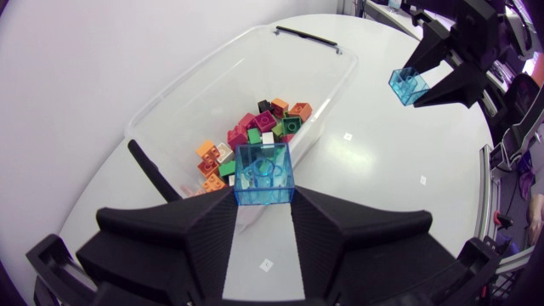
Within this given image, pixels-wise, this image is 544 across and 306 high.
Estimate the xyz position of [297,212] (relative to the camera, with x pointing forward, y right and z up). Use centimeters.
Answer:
(8.8, 1.6, -3.5)

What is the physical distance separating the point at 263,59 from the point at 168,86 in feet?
0.596

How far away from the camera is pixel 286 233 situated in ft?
0.911

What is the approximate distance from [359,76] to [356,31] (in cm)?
31.8

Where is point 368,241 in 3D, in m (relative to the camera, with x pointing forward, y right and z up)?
(0.036, 0.025, -0.025)

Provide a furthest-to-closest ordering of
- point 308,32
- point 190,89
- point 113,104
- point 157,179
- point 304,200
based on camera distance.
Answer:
point 308,32 > point 113,104 > point 190,89 > point 157,179 > point 304,200

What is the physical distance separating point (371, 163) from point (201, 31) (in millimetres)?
562

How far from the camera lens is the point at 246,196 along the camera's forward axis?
9.7 centimetres

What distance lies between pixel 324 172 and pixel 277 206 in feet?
0.336

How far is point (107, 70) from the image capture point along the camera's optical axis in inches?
12.38

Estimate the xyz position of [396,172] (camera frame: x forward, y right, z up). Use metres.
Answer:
(0.308, 0.258, -0.067)

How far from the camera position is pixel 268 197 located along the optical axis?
0.321 feet

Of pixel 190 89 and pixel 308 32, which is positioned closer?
pixel 190 89

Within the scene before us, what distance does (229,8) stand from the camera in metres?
0.521

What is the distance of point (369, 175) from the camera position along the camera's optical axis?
1.029 feet

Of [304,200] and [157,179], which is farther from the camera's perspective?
[157,179]

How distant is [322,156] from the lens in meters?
0.345

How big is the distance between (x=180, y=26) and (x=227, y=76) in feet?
0.966

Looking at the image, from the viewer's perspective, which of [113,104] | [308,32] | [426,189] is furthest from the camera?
[308,32]

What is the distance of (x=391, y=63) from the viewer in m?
0.492

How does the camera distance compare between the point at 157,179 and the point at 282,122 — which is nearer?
the point at 157,179

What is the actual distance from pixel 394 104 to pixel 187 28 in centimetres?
58.9

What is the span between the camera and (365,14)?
104.7cm
